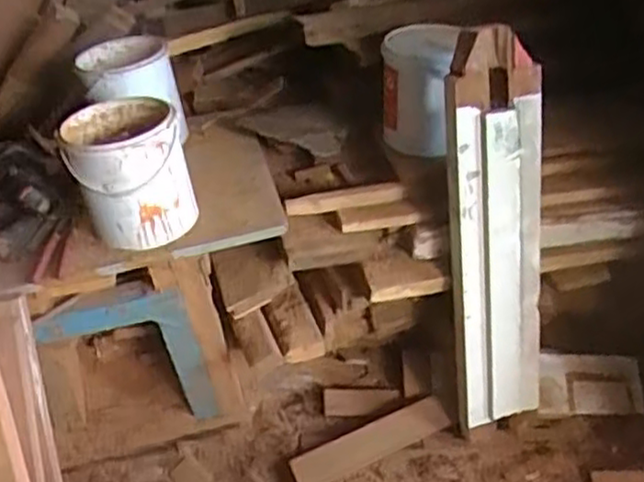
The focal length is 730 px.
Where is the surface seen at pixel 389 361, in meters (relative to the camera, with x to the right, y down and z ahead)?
(0.144, 0.255, 1.546)

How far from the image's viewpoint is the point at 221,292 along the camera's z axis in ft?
4.329

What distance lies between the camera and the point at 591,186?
4.367 ft

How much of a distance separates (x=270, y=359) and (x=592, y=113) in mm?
807

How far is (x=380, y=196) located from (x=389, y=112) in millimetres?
159

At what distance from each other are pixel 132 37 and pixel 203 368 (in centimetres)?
70.7

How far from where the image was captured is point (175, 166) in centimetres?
110.9

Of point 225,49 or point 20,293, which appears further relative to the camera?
point 225,49

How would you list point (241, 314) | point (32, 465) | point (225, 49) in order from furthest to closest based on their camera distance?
point (225, 49) → point (241, 314) → point (32, 465)

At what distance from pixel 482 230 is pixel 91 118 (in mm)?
671

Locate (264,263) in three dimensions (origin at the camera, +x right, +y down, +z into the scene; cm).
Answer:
(-10.3, 3.9, 130.1)

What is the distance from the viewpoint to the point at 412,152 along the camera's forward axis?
4.432ft

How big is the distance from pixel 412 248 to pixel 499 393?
341 millimetres

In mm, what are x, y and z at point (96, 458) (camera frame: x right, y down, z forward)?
(-448, 432, 1445)

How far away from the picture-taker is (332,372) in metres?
1.557

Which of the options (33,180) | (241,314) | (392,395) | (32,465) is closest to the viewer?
(32,465)

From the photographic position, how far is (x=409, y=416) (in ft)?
4.811

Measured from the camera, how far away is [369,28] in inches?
60.83

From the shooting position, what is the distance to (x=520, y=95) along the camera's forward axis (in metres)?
1.109

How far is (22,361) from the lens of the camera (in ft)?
3.416

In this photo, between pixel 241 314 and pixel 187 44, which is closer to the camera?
pixel 241 314

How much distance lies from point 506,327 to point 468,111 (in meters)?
0.427
